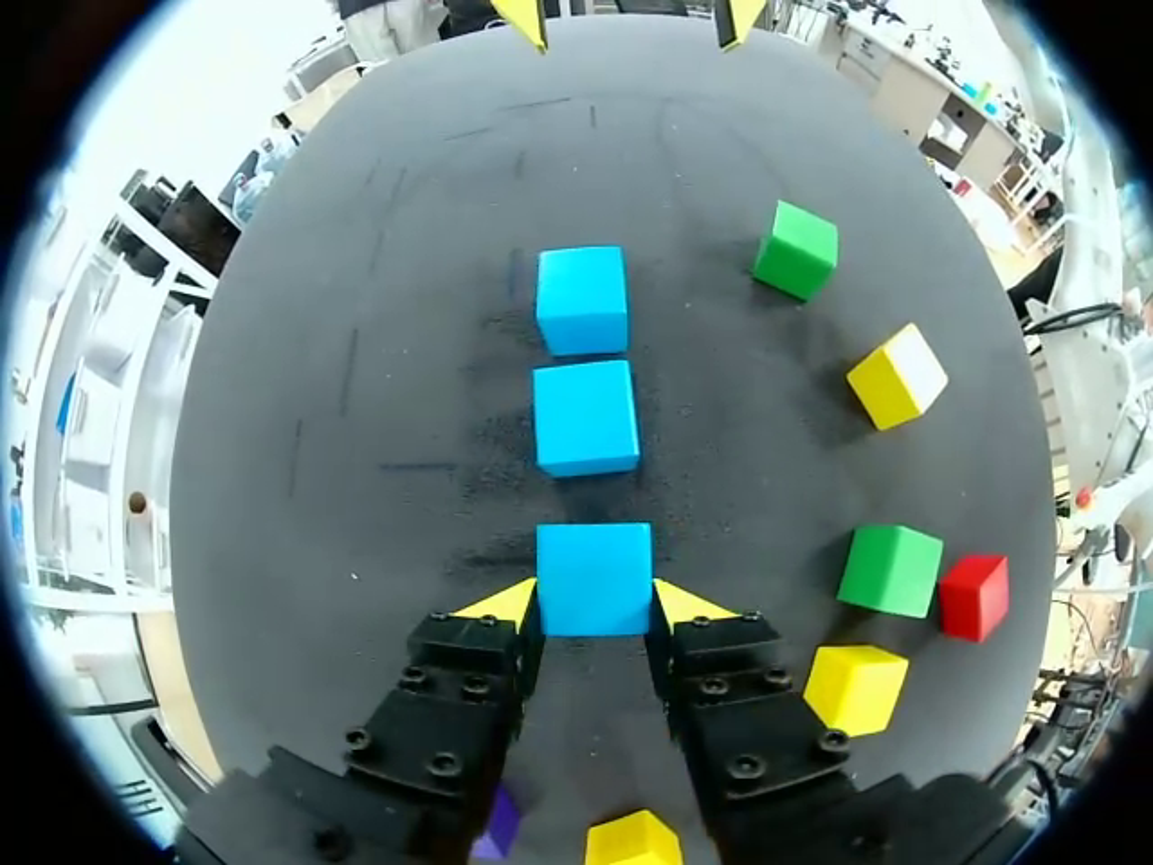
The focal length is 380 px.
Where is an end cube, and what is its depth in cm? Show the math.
Location: (595, 581)
Edge pixels: (537, 580), (653, 580)
Span in pixels = 653 - 537 = 116 px
Physical span ≈ 3.2 cm
Distance from the camera = focal length × physical span / span in pixels = 380 × 3.2 / 116 = 10.5 cm
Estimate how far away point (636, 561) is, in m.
0.10
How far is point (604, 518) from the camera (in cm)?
13.4
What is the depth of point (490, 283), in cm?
15.9
